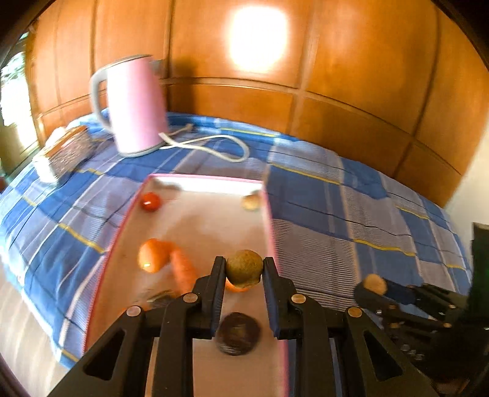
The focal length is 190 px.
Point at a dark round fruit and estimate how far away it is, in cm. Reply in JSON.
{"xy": [237, 333], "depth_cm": 14.2}
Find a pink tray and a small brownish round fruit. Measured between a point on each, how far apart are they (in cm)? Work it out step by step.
Pink tray: pixel (232, 226), depth ≈ 25.9 cm
Small brownish round fruit: pixel (244, 268), depth ≈ 10.9 cm
Difference in the image plane ≈ 2.1 cm
Depth difference = 25.9 - 10.9 = 15.0 cm
Distance = √(difference in the image plane² + depth difference²) = √(2.1² + 15.0²) = 15.1 cm
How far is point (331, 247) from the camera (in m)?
0.259
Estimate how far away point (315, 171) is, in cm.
39.9
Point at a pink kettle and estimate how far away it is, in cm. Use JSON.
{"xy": [133, 104], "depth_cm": 30.1}
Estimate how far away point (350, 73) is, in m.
0.321
